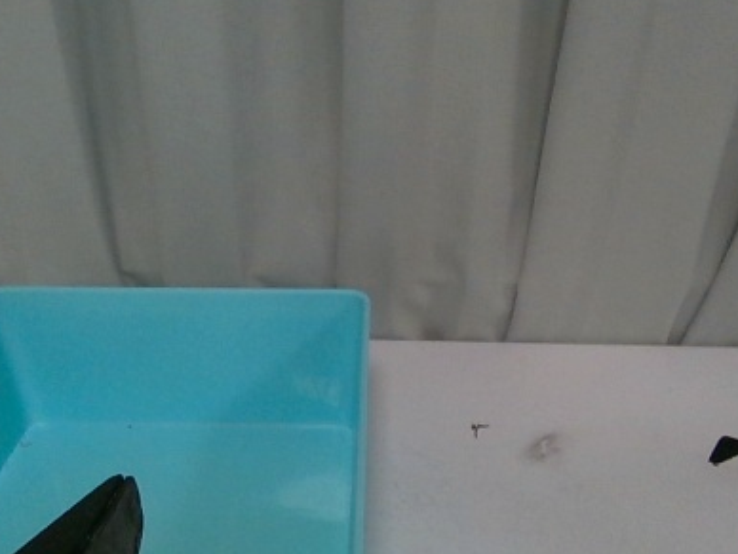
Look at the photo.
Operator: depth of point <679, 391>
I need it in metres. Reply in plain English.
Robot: The estimated depth of point <679, 391> from the camera is 0.556m.
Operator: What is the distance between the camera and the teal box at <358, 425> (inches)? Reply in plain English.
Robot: Looking through the camera, the teal box at <358, 425> is about 15.3in away.
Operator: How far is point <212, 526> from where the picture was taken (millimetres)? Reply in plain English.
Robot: The distance between the lens and point <212, 526> is 428mm.
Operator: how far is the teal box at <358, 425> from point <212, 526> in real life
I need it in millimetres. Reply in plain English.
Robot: The 3D distance between point <212, 526> and the teal box at <358, 425> comes to 115mm.
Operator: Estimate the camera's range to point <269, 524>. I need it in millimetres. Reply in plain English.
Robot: The estimated depth of point <269, 524> from the camera is 429mm.
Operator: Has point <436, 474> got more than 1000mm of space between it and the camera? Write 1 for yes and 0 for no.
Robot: 0
